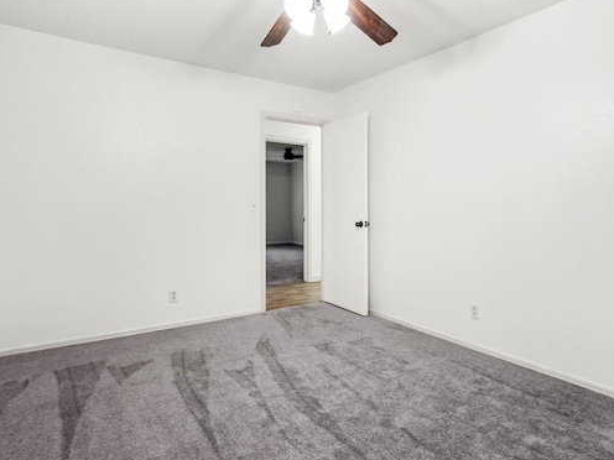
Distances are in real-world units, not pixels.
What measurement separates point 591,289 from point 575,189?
2.18 ft

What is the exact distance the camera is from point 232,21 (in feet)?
9.69

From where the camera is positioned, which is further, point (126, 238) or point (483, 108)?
point (126, 238)

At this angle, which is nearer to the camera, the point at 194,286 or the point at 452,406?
the point at 452,406

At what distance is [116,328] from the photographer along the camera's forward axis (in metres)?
3.63

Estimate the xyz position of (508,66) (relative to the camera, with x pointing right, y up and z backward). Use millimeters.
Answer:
(1531, 1246, -2827)

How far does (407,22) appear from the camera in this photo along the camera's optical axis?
2881 mm

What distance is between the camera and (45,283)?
11.0 feet

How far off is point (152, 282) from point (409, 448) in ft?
9.23

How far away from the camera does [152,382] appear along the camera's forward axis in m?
2.66

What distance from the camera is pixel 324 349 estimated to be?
126 inches

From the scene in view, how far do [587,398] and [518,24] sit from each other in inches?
103

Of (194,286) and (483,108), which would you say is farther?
(194,286)

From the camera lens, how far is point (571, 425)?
196 cm

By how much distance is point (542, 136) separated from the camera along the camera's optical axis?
2.62 meters

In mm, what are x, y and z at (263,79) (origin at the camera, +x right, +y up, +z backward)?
(-474, 1664, -4315)

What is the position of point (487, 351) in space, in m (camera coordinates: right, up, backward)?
(1.45, -0.98, -3.01)

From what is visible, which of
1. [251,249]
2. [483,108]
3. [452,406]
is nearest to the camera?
[452,406]

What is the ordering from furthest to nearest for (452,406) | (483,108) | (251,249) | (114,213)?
(251,249) > (114,213) > (483,108) > (452,406)

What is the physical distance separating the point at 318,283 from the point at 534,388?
3786 millimetres

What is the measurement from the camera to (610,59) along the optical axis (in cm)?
225

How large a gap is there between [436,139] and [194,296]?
2803mm

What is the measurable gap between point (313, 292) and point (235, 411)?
10.3 feet
